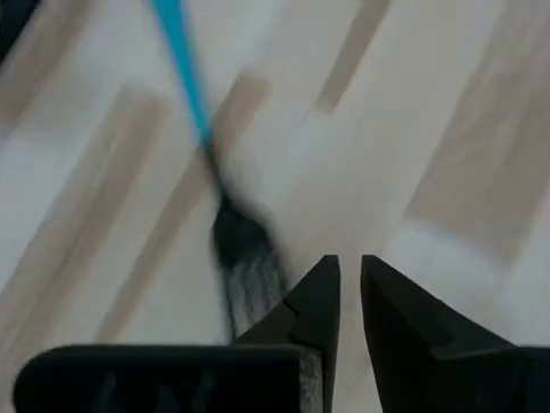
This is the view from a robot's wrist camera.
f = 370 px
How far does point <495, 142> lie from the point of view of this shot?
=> The camera is 0.152 metres from point <495, 142>.
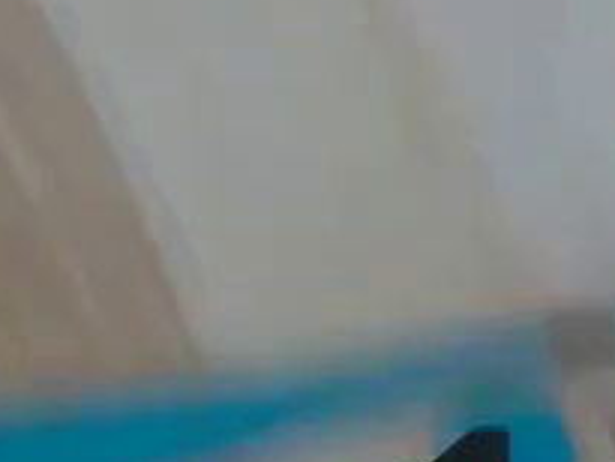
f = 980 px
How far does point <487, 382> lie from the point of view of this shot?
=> The camera is 0.152 metres from point <487, 382>.
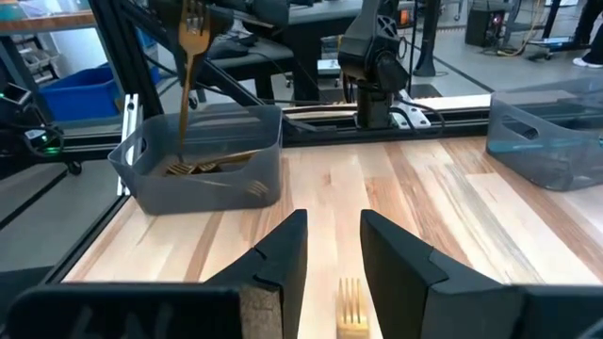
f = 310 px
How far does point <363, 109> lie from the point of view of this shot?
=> The camera is 0.491 metres from point <363, 109>.
